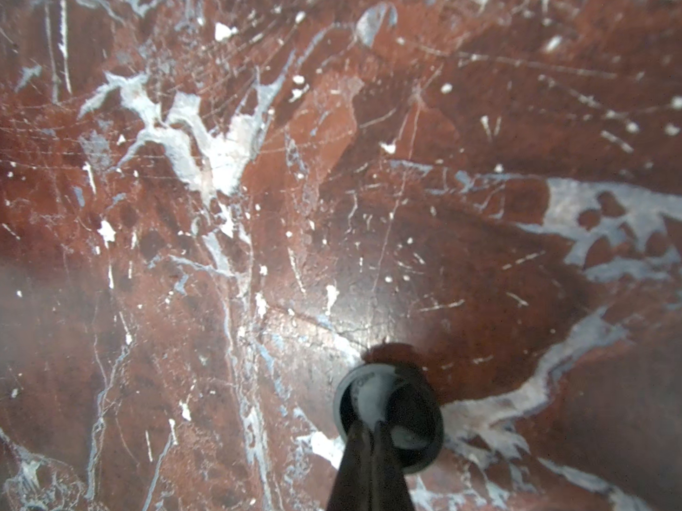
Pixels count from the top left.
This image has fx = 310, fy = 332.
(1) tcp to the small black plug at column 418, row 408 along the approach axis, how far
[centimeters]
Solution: 0.8
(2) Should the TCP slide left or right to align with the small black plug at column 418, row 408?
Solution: right
